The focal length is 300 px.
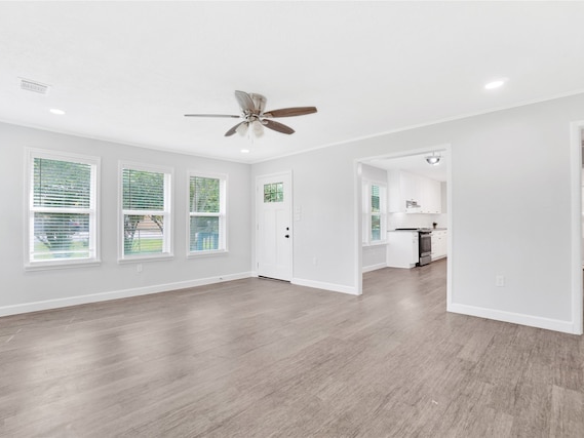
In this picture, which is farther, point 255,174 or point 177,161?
point 255,174

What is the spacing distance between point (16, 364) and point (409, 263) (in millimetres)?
7621

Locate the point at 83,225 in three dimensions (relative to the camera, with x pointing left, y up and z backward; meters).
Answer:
(3.25, -0.10, -4.60)

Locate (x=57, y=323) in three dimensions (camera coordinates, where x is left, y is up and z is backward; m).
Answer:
(2.89, -1.29, -3.63)

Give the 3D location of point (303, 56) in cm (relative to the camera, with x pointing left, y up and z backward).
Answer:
(-9, 133, -251)

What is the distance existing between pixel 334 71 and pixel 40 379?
3546mm

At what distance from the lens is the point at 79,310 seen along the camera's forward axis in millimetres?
4202

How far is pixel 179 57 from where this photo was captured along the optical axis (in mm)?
2470

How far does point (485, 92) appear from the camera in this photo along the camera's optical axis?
333 cm

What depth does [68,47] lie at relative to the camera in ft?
7.50

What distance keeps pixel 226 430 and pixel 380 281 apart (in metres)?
5.01

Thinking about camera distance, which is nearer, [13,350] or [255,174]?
[13,350]

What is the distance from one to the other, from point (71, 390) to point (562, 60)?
15.6ft

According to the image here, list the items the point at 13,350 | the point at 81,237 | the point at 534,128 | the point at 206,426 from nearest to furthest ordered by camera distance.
the point at 206,426 < the point at 13,350 < the point at 534,128 < the point at 81,237

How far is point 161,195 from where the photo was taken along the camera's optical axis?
549 cm

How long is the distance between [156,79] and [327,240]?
373 centimetres

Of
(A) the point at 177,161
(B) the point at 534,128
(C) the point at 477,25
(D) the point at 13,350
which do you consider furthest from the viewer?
(A) the point at 177,161

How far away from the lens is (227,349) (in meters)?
2.94

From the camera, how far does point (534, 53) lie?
2.56 m

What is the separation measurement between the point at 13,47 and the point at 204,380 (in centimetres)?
298

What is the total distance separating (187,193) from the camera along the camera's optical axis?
5.76 metres

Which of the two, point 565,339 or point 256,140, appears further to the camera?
point 256,140

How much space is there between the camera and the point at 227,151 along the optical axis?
18.9 feet
